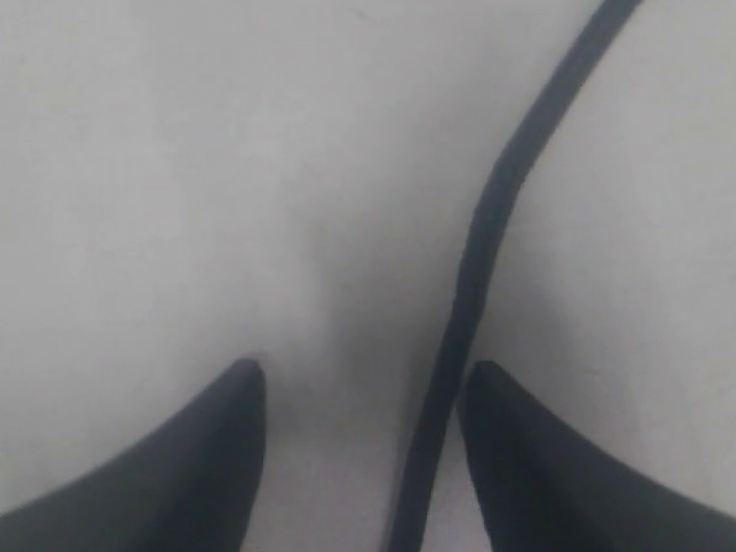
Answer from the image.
Need depth of pixel 306,371 from the camera. Report lengths in cm. Round it.
Relative to the camera, pixel 306,371 sits at a depth of 13 centimeters.
Depth to pixel 674,72, please. Report lengths in cm. Round it.
Pixel 674,72 lies at roughly 12 centimeters from the camera.
Tell me how far it is between pixel 306,371 and pixel 500,266. Report lengths in cm. Round it.
In the real scene, pixel 306,371 and pixel 500,266 are separated by 5 centimeters, point to point.
From where this photo was taken, how far away is pixel 553,337 (cm)? Round it.
Pixel 553,337 has a depth from the camera of 13 centimeters.
how far is pixel 553,337 from pixel 321,180 in real life
Report lengths in cm. Round it.
Measured point to point, pixel 321,180 and pixel 553,337 are 6 centimeters apart.
So how far is pixel 674,72 from pixel 626,414 (cm)? Round it.
A straight line from pixel 674,72 to pixel 626,414 would be 7 centimeters long.
How far does pixel 500,266 lie from the point of view of this shot (cm)? Round it.
Pixel 500,266 lies at roughly 13 centimeters from the camera.
